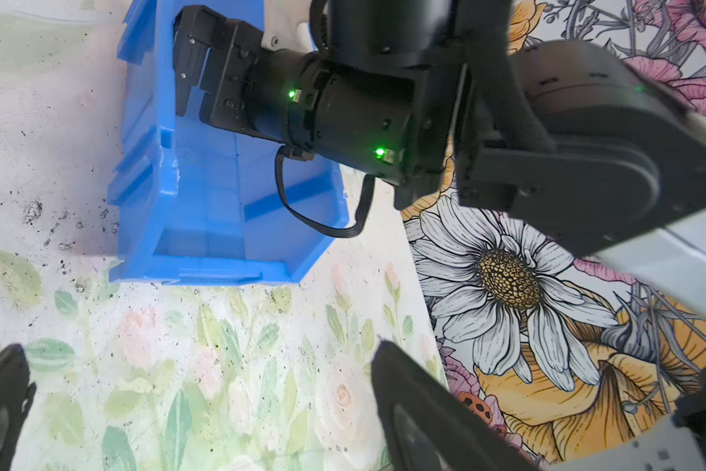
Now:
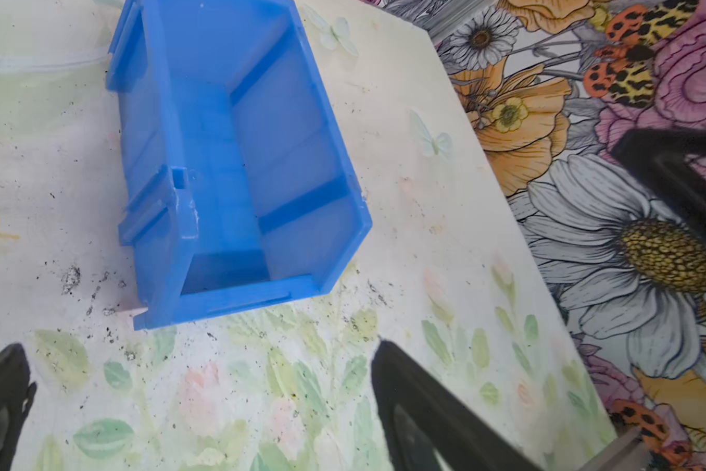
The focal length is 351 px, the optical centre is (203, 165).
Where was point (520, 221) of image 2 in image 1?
[411, 242]
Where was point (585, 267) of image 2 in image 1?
[452, 284]
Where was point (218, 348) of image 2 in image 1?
[158, 296]
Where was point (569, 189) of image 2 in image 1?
[448, 220]
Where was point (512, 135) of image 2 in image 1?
hidden
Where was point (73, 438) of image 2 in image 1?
hidden
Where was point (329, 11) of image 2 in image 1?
hidden
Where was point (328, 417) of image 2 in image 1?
[242, 368]
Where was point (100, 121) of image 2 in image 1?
[75, 77]
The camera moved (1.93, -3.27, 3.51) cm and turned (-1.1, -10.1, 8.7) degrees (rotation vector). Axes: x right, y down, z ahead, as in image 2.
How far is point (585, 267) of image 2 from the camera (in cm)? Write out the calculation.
Same point in image 1: (452, 284)
Lens distortion: small, but non-square pixels can throw off triangulation
Depth by eye ≈ 58.3 cm
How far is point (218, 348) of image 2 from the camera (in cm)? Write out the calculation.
Same point in image 1: (158, 296)
Lens distortion: small, but non-square pixels can throw off triangulation
Depth by eye ≈ 28.0 cm
